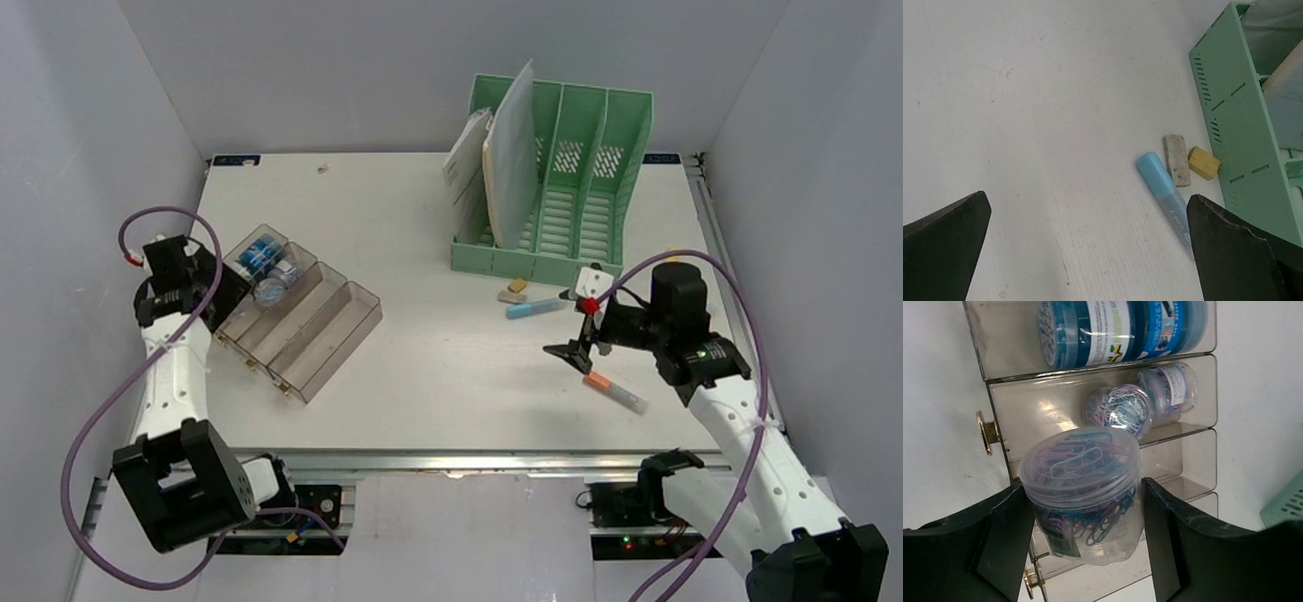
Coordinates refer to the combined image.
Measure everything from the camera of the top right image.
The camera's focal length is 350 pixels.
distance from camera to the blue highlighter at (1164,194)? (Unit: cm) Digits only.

33.9

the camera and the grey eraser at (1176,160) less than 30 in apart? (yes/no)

yes

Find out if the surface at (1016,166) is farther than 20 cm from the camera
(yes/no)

yes

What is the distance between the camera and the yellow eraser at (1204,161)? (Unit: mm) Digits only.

366

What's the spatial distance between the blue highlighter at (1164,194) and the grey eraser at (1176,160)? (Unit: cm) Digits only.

4.2

